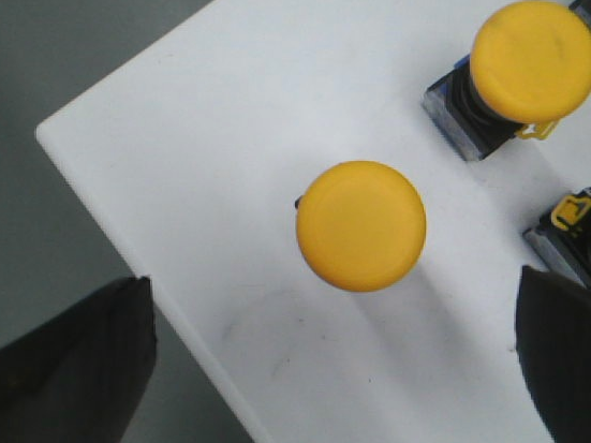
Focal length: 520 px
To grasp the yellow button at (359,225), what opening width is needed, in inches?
Approx. 1.5 in
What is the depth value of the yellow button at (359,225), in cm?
Approx. 15.0 cm
